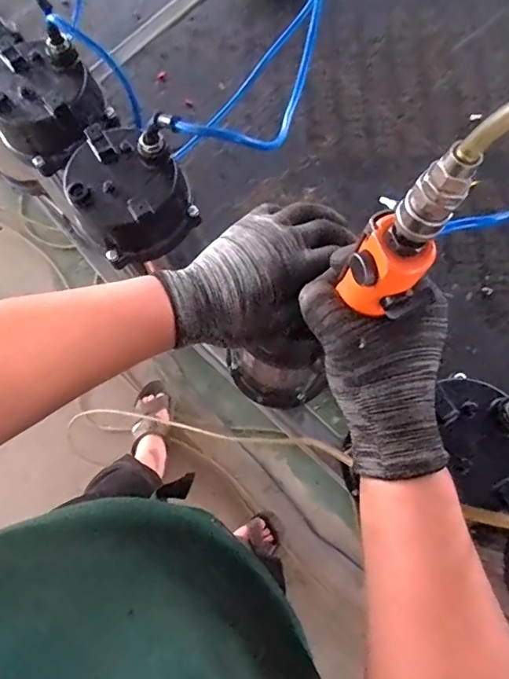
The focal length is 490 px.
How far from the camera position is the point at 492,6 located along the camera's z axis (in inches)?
32.71

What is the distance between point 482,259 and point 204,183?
43.3 cm

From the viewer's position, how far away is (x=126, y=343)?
13.56 inches

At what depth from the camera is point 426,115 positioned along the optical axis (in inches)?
30.44

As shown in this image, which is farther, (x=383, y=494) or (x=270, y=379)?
(x=270, y=379)

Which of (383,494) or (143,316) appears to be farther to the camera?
(143,316)

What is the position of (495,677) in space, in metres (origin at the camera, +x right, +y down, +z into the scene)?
(0.128, 0.180, 0.260)

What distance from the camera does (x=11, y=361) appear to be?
29.8cm

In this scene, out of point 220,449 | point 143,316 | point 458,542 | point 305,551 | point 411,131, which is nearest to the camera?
point 458,542

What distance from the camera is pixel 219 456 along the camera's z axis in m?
1.458

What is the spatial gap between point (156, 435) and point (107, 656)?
3.708 ft

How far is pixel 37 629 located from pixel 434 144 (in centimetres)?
78.6

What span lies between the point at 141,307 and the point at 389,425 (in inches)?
7.39

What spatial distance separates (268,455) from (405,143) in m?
0.940

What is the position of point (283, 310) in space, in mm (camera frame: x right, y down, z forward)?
(23, -23, 386)

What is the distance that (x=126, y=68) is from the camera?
0.797 metres

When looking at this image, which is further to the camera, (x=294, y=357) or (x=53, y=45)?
(x=53, y=45)

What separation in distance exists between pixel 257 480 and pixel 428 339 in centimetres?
119.7

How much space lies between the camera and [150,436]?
1.346 m

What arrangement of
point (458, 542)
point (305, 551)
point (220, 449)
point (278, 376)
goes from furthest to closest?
1. point (220, 449)
2. point (305, 551)
3. point (278, 376)
4. point (458, 542)

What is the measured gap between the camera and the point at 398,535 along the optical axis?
0.293 m

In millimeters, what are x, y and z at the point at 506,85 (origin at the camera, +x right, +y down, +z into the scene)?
(398, -401, 771)

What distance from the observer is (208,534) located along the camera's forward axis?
14.65 inches
